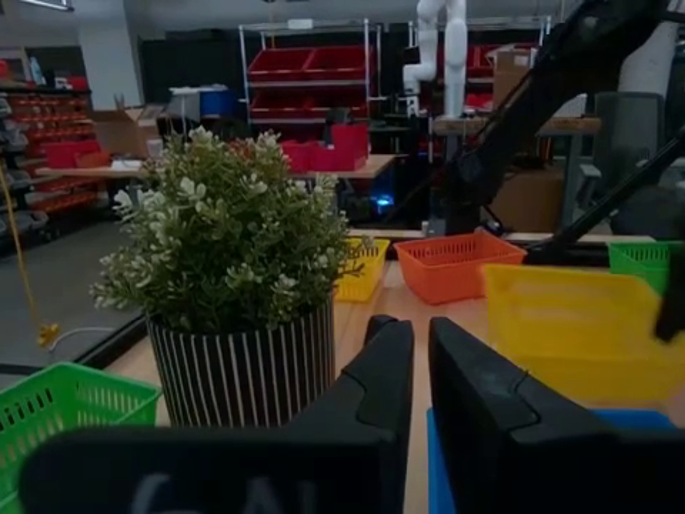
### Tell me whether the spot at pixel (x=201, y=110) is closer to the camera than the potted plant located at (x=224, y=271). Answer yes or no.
No

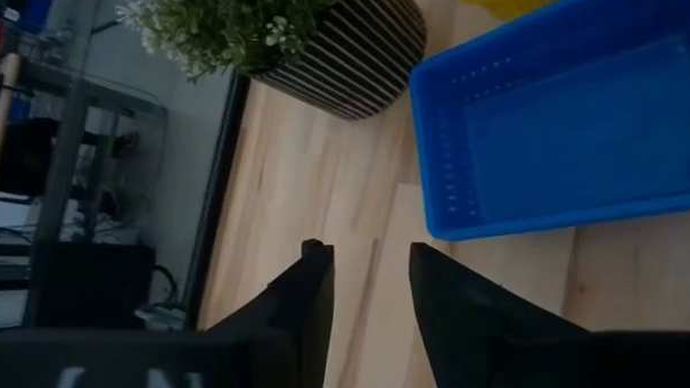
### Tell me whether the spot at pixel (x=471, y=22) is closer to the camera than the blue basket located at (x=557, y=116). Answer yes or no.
No

